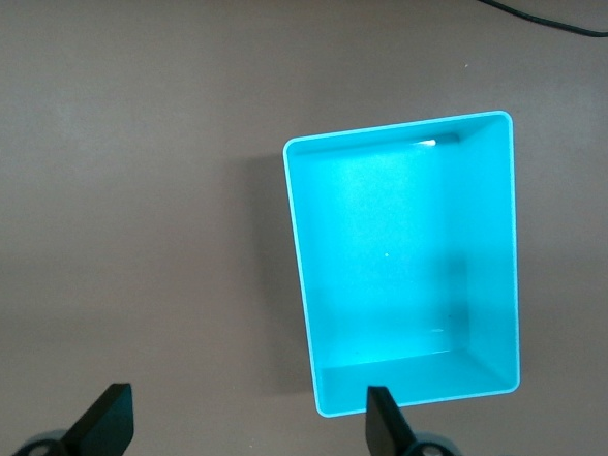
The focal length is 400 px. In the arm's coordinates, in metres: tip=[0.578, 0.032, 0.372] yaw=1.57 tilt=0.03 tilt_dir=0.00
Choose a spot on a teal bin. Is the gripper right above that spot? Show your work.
Teal bin: at (404, 211)
Going straight down, the gripper lands at: (268, 254)
Offset right in the picture ≈ 0.177 m
Offset up in the picture ≈ 0.055 m
Picture right, in the arm's axes = (cos(yaw), sin(yaw)) = (cos(1.57), sin(1.57)) = (0.001, 1.000)
Picture up, in the arm's axes = (-sin(yaw), cos(yaw)) = (-1.000, 0.001)
Move = offset right × picture right + offset up × picture up = 0.177 × (0.001, 1.000) + 0.055 × (-1.000, 0.001) = (-0.055, 0.177) m
Target = tip + move = (0.578, 0.032) + (-0.055, 0.177) = (0.523, 0.209) m
Distance to move = √((-0.055)² + 0.177²) = 0.185 m
Lined up (within 0.02 m)? 0.185 ≥ 0.02, so no
